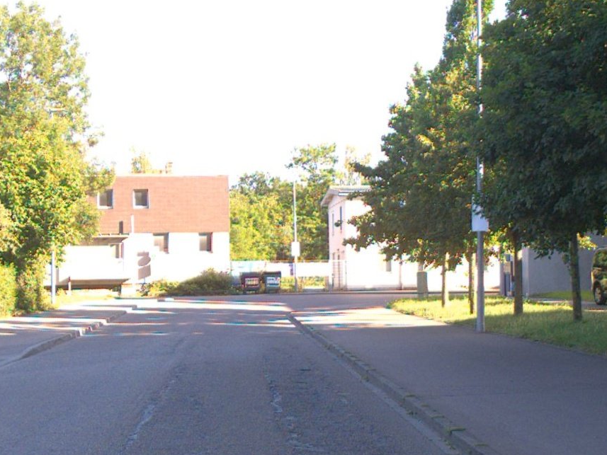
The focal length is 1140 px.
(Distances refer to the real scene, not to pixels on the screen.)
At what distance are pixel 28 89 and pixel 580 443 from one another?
52.0 m

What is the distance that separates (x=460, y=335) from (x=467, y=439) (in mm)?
15358

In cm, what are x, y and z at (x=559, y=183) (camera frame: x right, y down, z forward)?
(415, -67, 1884)

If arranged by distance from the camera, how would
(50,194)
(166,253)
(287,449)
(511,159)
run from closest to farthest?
1. (287,449)
2. (511,159)
3. (50,194)
4. (166,253)

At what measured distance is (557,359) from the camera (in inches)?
727

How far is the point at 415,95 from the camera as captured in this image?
37.4 meters

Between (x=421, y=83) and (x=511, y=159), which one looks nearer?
(x=511, y=159)

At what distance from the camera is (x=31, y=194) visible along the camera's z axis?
44.0 m

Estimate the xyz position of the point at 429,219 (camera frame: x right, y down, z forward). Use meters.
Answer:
(3.22, -0.19, 29.45)

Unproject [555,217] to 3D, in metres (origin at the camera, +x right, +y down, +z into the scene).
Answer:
(4.33, -0.16, 19.89)

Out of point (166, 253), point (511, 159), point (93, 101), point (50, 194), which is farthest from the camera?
point (166, 253)

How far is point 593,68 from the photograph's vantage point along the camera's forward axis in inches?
720

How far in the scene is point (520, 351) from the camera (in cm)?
2036

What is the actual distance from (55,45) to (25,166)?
45.2 ft

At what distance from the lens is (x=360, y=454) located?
10.3 meters

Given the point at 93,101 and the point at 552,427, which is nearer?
the point at 552,427

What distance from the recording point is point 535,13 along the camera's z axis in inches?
741

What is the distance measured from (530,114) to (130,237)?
5902 centimetres

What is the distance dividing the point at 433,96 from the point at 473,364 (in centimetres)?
1688

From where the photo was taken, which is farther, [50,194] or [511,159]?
[50,194]

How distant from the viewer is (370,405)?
14.1 meters

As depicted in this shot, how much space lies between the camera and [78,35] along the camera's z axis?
55.4 m

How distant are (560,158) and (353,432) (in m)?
8.48
